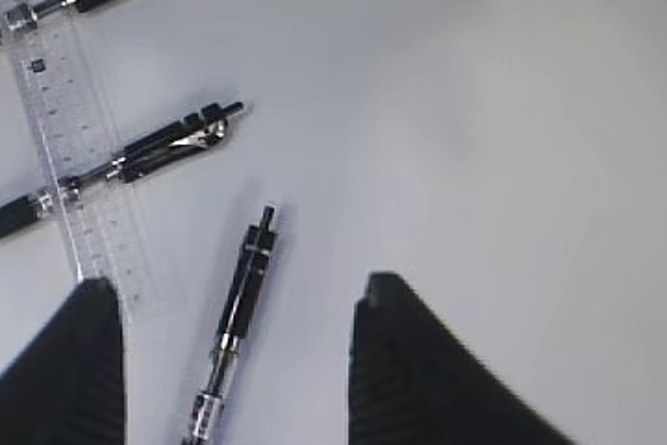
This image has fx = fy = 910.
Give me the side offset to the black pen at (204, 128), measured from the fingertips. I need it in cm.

left by 0.8

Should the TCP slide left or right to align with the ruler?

left

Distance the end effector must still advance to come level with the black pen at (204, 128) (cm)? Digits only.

23.3

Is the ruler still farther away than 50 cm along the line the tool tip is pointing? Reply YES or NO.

NO

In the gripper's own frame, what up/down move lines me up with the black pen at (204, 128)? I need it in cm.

down by 8.5

